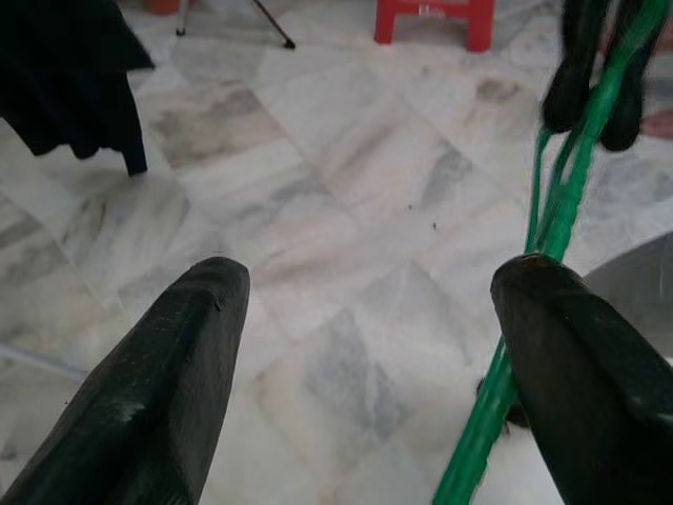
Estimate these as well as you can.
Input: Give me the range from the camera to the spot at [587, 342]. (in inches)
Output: 2.6
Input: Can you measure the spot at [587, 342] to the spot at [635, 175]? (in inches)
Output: 45.0
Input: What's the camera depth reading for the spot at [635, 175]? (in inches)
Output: 39.0
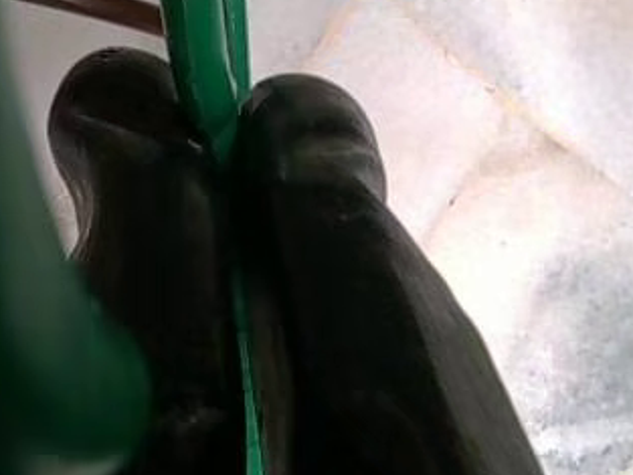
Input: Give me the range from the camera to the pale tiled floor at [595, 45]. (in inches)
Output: 25.7
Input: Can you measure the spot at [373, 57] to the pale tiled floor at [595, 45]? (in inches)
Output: 6.6
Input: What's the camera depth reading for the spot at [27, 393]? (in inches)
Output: 2.5
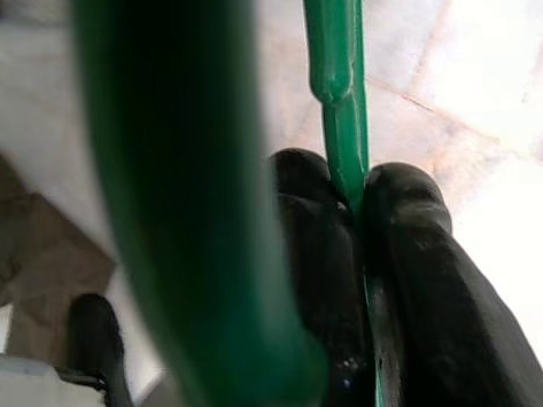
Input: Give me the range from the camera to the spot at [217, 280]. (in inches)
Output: 2.6
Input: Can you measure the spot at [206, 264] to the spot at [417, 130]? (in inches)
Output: 24.2
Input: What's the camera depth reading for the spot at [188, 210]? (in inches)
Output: 2.4
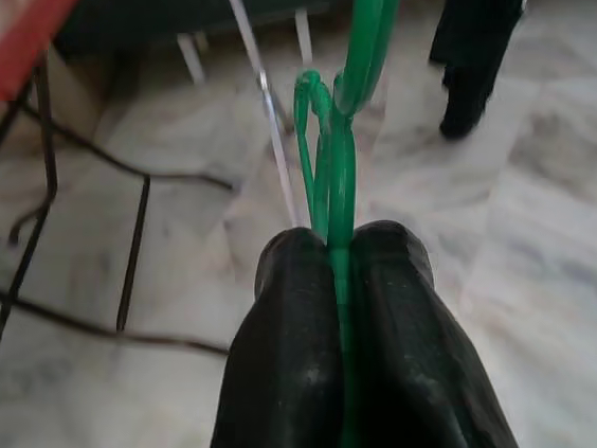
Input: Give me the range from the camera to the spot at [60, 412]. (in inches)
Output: 33.3
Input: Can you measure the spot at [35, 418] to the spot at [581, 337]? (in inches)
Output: 41.0
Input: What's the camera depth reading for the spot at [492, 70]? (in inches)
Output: 33.7
